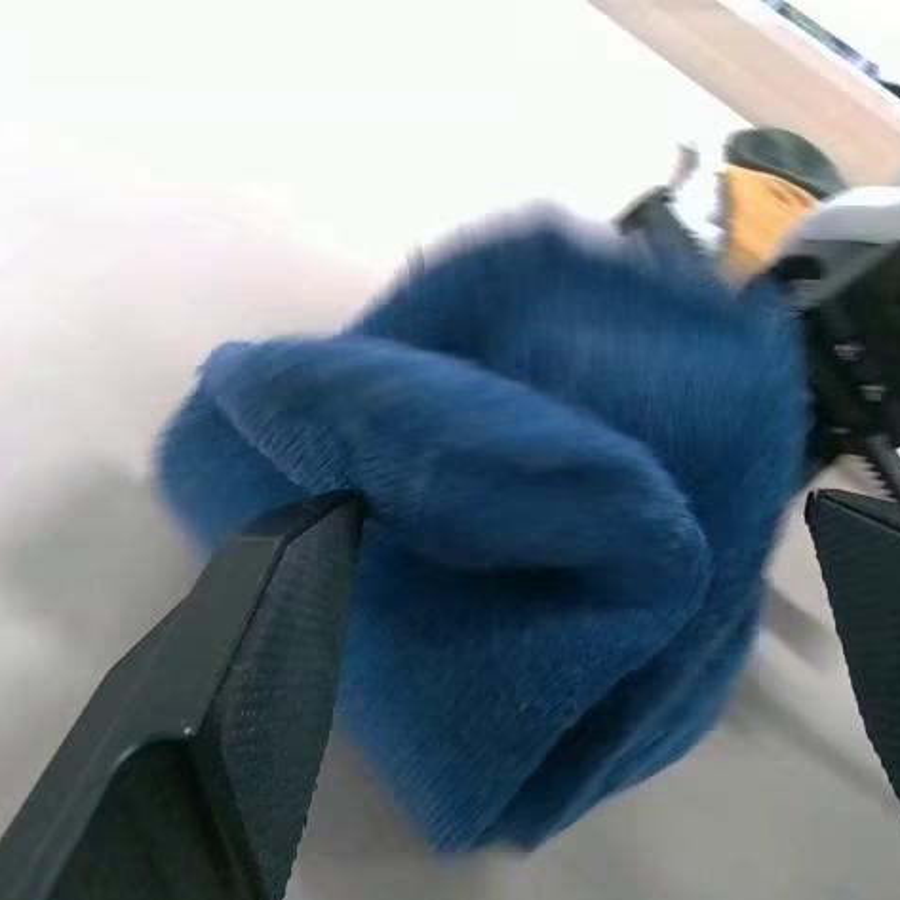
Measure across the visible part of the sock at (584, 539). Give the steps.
Actual size ~ 8.6 cm
Endpoints: (392, 289), (719, 714)
Apparent size = sqrt((719 - 392)**2 + (714 - 289)**2) = 536 px
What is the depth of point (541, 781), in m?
0.10
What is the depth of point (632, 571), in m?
0.10
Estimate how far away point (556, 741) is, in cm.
10.1
